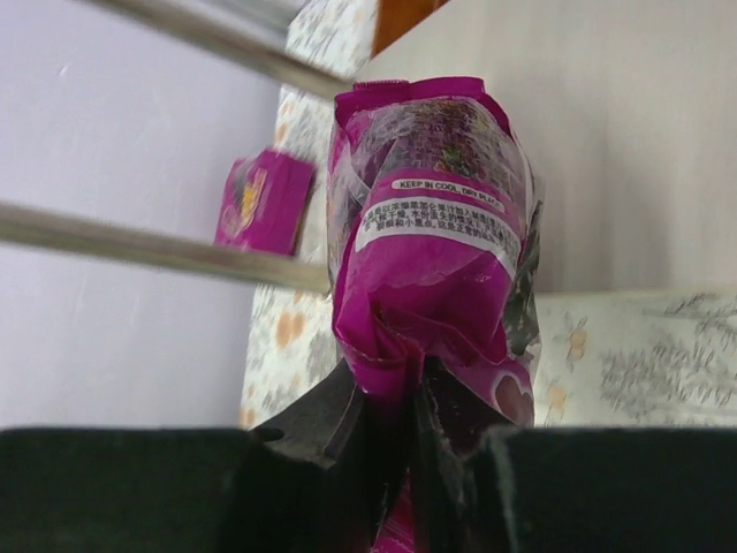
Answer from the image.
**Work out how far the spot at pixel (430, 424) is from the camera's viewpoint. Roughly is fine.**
about 8 centimeters

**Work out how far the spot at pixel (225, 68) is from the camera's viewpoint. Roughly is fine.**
about 77 centimeters

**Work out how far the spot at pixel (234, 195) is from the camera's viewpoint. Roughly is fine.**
about 65 centimeters

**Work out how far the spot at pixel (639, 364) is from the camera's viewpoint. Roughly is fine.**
about 25 centimeters

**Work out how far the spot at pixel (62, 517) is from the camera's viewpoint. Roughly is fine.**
about 3 centimeters

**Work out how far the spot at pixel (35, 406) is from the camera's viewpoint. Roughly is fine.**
about 62 centimeters

